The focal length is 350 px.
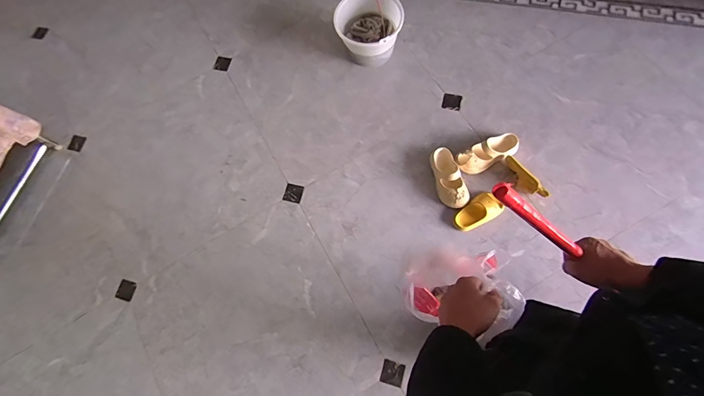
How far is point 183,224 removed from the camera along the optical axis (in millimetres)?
1599

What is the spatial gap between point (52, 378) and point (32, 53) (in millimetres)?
1710

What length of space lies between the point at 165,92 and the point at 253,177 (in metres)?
0.736

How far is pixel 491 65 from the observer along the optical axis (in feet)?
5.460

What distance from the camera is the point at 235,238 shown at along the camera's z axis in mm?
1544

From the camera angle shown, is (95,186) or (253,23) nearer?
(95,186)

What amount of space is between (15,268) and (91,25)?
4.493ft

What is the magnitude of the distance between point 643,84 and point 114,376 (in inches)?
103.47

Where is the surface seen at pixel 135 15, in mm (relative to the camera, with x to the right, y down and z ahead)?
(-1233, -1039, 2012)

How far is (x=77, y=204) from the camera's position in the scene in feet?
5.477

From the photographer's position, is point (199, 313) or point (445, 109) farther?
point (445, 109)

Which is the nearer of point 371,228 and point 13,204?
point 371,228

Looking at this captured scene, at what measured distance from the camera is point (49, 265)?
1592 mm

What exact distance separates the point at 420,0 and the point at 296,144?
3.130 feet

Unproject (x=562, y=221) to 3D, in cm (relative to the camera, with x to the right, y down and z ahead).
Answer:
(86.7, 9.7, 145.9)

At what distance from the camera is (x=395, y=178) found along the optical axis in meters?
1.536

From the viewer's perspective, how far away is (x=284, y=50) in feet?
5.871

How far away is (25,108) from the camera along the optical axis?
182.4cm

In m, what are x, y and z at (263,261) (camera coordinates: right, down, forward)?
(-0.372, 0.266, 1.489)

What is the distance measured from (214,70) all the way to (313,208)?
917 mm

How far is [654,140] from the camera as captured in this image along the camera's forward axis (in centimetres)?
153.8
